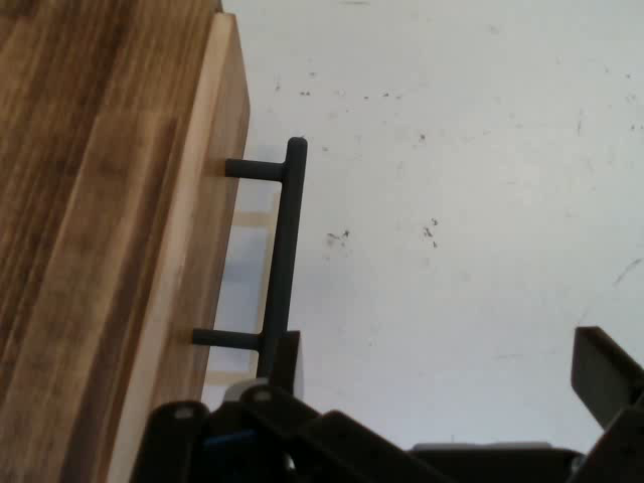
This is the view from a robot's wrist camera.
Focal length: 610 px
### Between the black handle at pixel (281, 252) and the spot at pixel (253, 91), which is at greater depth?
It's the spot at pixel (253, 91).

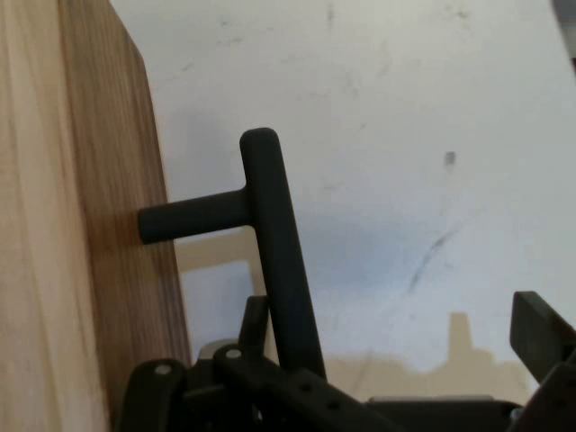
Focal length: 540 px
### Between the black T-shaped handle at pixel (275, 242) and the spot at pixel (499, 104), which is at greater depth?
It's the spot at pixel (499, 104).

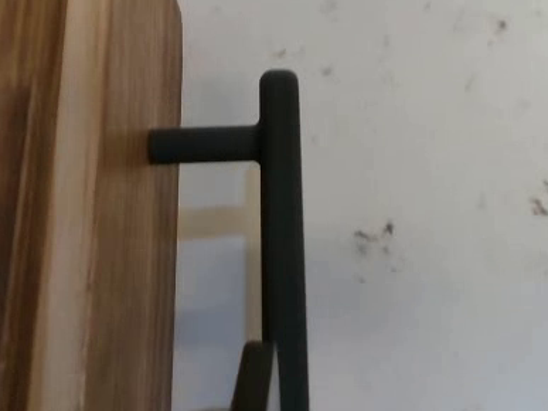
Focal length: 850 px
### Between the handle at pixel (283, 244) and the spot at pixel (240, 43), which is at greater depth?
It's the spot at pixel (240, 43).

